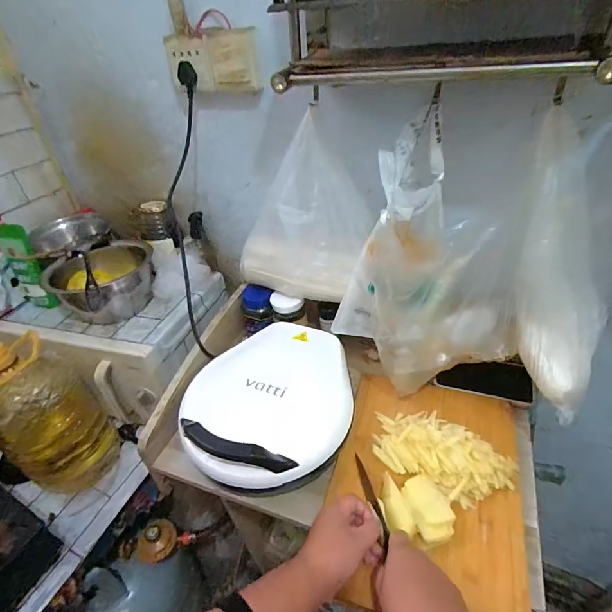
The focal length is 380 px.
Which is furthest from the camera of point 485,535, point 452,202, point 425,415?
point 425,415

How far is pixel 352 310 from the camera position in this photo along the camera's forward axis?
0.68 metres

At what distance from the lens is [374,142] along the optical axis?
0.57m

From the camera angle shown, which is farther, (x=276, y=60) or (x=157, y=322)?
(x=157, y=322)

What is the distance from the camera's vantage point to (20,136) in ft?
2.79

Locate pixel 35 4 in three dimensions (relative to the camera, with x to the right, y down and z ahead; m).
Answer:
(-0.504, -0.560, 0.710)

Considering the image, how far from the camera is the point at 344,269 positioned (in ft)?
2.16

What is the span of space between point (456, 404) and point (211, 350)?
447mm

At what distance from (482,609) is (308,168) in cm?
62.9

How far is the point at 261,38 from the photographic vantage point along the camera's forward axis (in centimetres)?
60.0

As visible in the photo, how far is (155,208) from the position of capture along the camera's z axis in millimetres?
857

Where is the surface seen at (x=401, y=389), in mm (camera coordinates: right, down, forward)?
(168, 148, 671)

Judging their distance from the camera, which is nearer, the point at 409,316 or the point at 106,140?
the point at 409,316

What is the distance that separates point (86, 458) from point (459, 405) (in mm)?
724

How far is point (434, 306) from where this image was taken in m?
0.56

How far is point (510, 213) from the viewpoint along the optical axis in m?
0.52

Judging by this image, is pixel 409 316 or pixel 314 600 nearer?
pixel 314 600

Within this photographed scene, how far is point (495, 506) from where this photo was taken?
1.696ft

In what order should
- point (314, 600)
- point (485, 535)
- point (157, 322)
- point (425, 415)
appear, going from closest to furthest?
point (314, 600), point (485, 535), point (425, 415), point (157, 322)

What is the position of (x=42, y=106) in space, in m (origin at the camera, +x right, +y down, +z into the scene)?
(-0.591, -0.447, 0.855)

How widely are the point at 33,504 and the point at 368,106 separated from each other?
94.1 centimetres

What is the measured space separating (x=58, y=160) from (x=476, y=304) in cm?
99.3

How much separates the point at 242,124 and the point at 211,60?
0.343 feet
